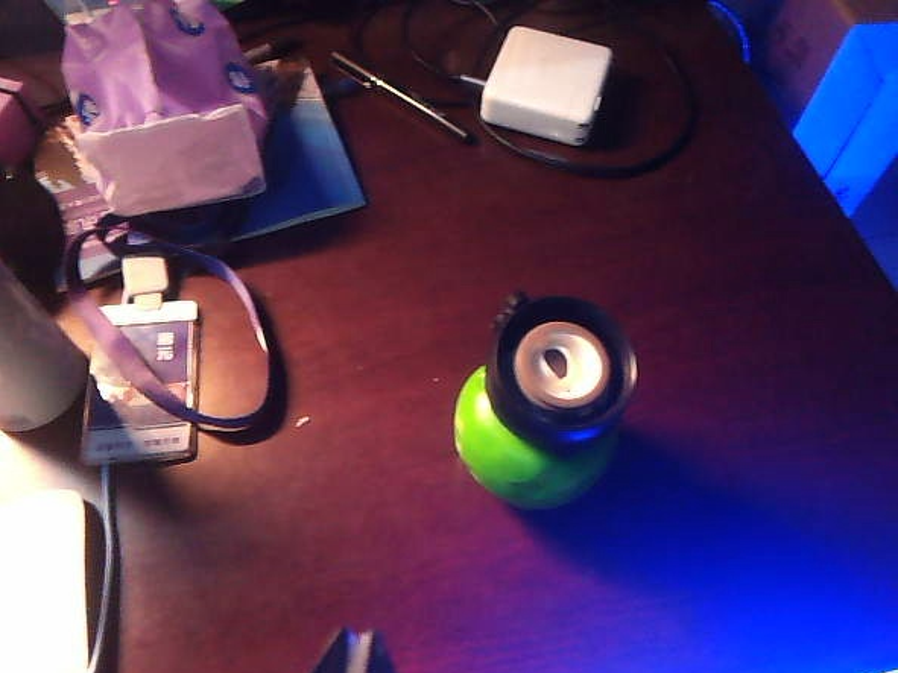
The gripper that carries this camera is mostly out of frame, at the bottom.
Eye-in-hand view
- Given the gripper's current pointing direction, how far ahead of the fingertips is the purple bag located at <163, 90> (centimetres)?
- 35.9 centimetres along the approach axis.
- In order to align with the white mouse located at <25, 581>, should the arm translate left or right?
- It's left for the white mouse located at <25, 581>.
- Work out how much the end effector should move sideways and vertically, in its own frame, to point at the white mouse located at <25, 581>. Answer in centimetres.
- Move the gripper 19.3 centimetres left and 18.3 centimetres down.
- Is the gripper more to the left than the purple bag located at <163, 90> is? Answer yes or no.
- no
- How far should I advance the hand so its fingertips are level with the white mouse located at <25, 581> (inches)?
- 7.3 inches in the pointing direction.
